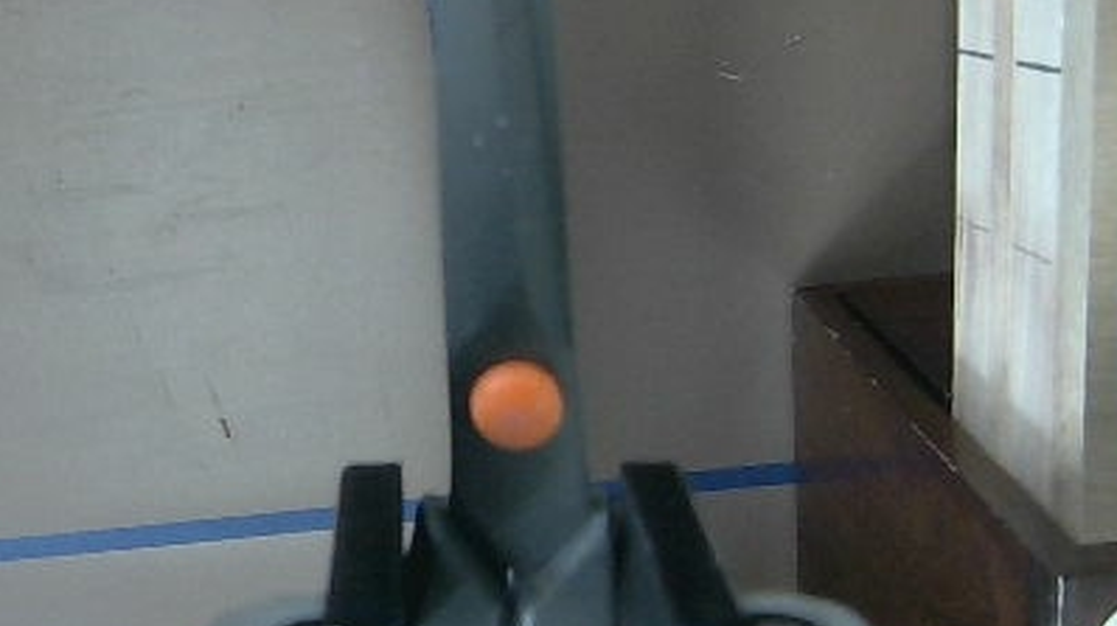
<question>How wide is the orange pivot, for grasping purposes (m)? No need to be exact. Number only.</question>
<answer>0.01</answer>
<question>So how far is the orange pivot at pixel [514, 400] from the blades at pixel [492, 57] (m)? No need to be exact. Number only.</question>
<answer>0.04</answer>
<question>From where this photo was taken, how far away is the orange pivot (m)? No need to be exact. Number only.</question>
<answer>0.14</answer>
